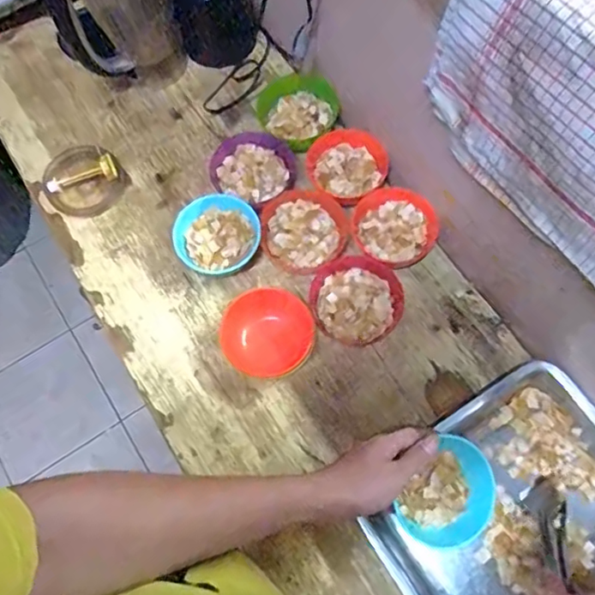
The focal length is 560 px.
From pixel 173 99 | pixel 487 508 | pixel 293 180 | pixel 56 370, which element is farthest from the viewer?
pixel 56 370

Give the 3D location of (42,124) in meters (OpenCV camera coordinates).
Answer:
(-0.389, -0.263, 0.854)

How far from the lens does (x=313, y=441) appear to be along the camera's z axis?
687 mm

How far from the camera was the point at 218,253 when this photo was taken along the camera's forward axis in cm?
74.0

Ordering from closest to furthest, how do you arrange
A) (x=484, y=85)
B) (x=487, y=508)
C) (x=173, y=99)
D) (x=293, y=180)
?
(x=484, y=85)
(x=487, y=508)
(x=293, y=180)
(x=173, y=99)

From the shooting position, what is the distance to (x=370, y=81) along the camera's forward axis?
789 mm

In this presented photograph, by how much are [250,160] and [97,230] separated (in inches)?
9.34

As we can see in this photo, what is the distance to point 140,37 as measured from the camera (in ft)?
2.740

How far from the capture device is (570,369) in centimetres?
65.7

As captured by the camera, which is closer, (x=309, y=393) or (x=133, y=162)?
(x=309, y=393)

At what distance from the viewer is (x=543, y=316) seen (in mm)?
661

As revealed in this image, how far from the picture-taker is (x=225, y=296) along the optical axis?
0.753 m

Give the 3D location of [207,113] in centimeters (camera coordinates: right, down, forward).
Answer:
(-13.8, -28.4, 86.4)

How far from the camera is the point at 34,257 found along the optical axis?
1567mm

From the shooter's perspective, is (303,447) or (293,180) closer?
(303,447)

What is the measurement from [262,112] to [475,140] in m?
0.380

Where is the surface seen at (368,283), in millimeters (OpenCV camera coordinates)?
(92, -18, 728)

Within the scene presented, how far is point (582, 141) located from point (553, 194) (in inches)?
2.45

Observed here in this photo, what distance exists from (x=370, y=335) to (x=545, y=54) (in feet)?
1.232

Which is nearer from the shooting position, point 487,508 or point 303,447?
point 487,508

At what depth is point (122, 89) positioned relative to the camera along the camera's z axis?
2.872 ft

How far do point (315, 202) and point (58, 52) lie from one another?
50.6 centimetres

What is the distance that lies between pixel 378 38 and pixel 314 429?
19.97 inches
